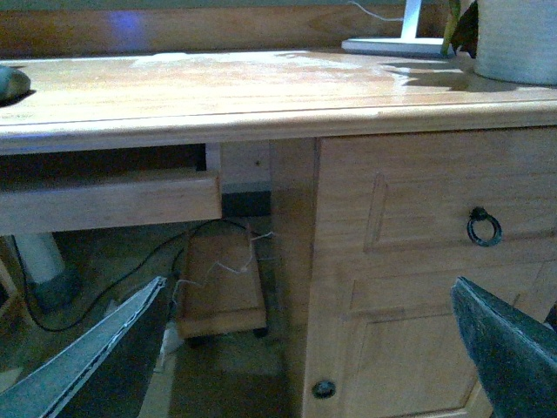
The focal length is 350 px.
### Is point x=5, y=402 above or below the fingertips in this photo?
below

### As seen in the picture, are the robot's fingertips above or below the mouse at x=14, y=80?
below

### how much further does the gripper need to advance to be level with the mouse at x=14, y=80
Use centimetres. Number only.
31.4

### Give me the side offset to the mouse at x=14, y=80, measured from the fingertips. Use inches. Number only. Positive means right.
-11.5

